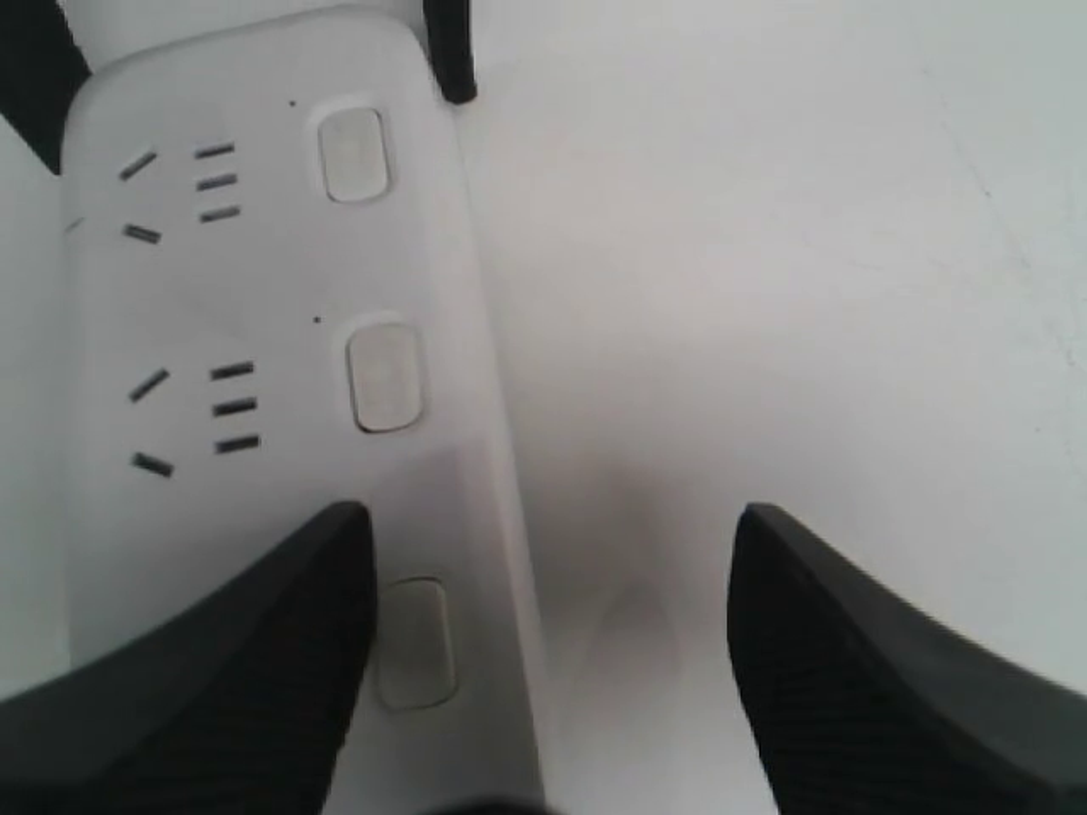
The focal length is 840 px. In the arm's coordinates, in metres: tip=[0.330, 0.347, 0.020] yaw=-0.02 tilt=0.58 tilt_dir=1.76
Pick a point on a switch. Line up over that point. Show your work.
Switch: at (411, 642)
Where the gripper would land: (570, 595)
Offset right in the picture ~ -0.020 m
Offset up in the picture ~ -0.005 m
Picture right, in the arm's axes = (cos(yaw), sin(yaw)) = (cos(-0.02), sin(-0.02)) = (1.000, -0.020)
Picture up, in the arm's axes = (-sin(yaw), cos(yaw)) = (0.020, 1.000)
Move = offset right * picture right + offset up * picture up = -0.020 * (1.000, -0.020) + (-0.005) * (0.020, 1.000) = (-0.020, -0.005) m
Target = tip + move = (0.330, 0.347) + (-0.020, -0.005) = (0.310, 0.342) m
Distance to move = sqrt((-0.020)**2 + (-0.005)**2) = 0.021 m
Already lined up (within 0.02 m)? 0.021 >= 0.02, so no
